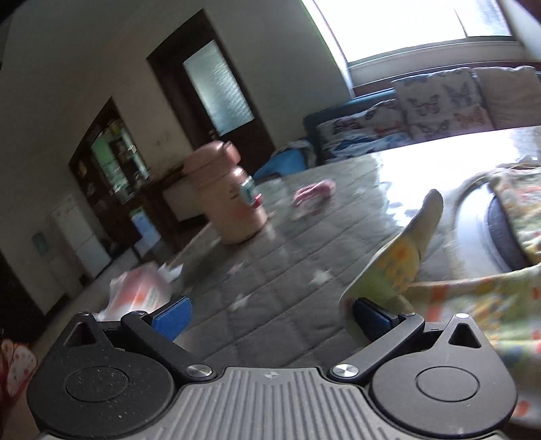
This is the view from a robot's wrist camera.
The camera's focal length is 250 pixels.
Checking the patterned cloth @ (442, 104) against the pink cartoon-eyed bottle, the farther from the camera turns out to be the patterned cloth.
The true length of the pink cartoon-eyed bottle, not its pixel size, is 0.15 m.
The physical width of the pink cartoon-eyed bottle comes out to 0.09 m.
